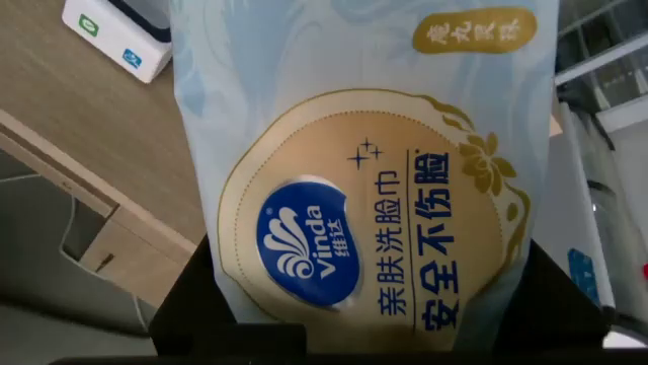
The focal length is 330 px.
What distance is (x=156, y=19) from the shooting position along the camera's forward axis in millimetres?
344

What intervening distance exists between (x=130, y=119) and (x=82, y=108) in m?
0.043

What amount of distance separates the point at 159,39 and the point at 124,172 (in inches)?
5.69

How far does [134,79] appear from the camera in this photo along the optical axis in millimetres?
371

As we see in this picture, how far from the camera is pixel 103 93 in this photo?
34.7 centimetres

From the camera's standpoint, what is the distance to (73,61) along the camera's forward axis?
336 mm

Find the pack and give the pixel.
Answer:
[375, 183]

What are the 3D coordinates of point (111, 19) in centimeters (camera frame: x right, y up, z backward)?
(-20.6, 16.0, -31.8)

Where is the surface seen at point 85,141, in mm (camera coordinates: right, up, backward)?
(-235, 42, -325)

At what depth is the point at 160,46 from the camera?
34.5 cm

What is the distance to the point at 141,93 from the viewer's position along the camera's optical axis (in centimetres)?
37.3

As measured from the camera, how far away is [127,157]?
347mm

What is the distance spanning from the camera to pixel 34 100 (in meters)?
0.307

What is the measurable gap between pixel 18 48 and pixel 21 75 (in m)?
0.028

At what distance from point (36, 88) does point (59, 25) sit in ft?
0.251
